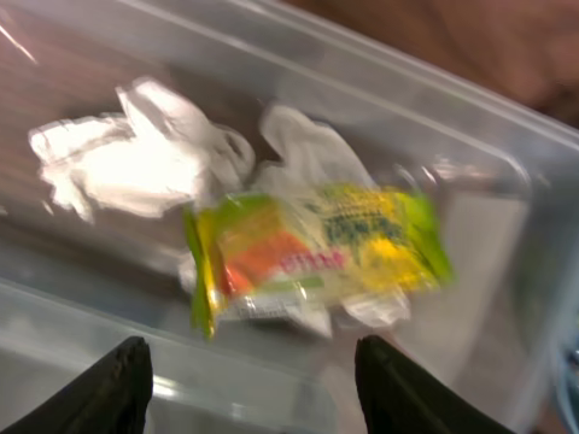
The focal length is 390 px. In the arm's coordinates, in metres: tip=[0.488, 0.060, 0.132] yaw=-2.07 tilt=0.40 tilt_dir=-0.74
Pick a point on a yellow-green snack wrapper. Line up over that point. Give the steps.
Yellow-green snack wrapper: pixel (314, 252)
Spot straight below the gripper: (231, 284)
Offset right in the picture ≈ 0.039 m
Offset up in the picture ≈ 0.011 m
Picture right, in the arm's axes = (cos(yaw), sin(yaw)) = (cos(-2.07), sin(-2.07)) = (-0.479, -0.878)
Picture up, in the arm's axes = (-sin(yaw), cos(yaw)) = (0.878, -0.479)
Move = offset right × picture right + offset up × picture up = 0.039 × (-0.479, -0.878) + 0.011 × (0.878, -0.479) = (-0.009, -0.040) m
New position = tip + move = (0.488, 0.060) + (-0.009, -0.040) = (0.479, 0.020) m
Distance to move = √((-0.009)² + (-0.040)²) = 0.041 m
Lined up before the move (within 0.02 m)? 0.041 ≥ 0.02, so no
